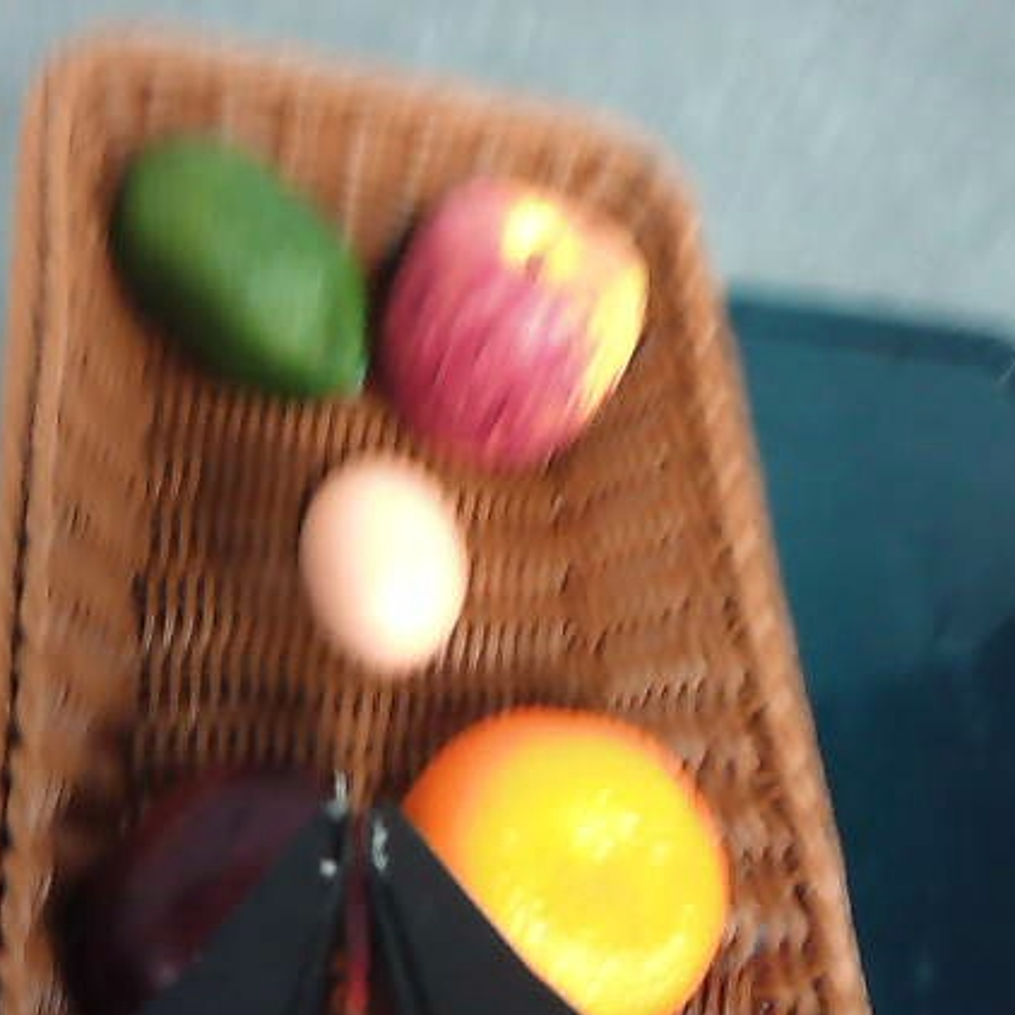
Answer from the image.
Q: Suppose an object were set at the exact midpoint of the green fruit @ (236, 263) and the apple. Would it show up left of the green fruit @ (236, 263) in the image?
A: no
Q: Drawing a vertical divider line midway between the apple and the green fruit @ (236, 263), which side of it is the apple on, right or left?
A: right
